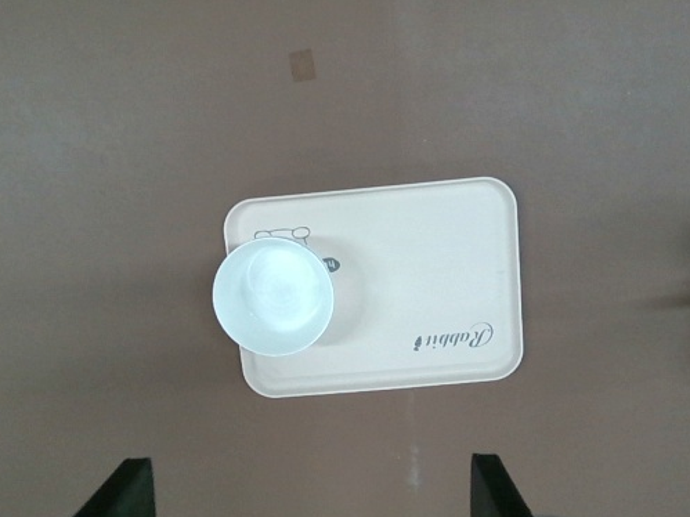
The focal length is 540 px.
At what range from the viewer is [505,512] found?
117 mm

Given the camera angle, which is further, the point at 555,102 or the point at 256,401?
the point at 256,401

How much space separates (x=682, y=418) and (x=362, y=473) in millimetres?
363

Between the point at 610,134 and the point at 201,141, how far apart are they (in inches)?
16.60

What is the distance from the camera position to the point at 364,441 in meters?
0.61

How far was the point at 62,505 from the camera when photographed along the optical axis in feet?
2.08

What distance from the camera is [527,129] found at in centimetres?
54.6

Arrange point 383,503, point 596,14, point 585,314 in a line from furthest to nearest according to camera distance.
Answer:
point 383,503, point 585,314, point 596,14

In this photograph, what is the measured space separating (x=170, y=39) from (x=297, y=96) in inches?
5.55

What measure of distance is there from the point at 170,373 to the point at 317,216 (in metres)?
0.24

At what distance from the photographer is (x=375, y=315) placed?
582 mm

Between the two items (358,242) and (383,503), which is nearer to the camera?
(358,242)

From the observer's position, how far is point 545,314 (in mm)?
576

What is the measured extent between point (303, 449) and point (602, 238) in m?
0.40

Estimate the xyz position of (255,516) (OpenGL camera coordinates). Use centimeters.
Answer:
(-10.6, -30.4, -62.7)

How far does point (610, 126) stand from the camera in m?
0.54

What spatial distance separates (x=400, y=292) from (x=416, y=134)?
0.17 metres

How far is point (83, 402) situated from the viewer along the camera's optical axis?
2.008 ft

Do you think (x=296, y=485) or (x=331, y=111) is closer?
(x=331, y=111)

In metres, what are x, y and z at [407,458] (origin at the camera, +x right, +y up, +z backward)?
(0.071, -0.228, -0.608)

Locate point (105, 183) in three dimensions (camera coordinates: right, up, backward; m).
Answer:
(-0.255, 0.080, -0.571)

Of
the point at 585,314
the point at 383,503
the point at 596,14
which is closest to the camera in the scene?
the point at 596,14

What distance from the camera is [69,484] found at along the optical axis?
62.9 cm
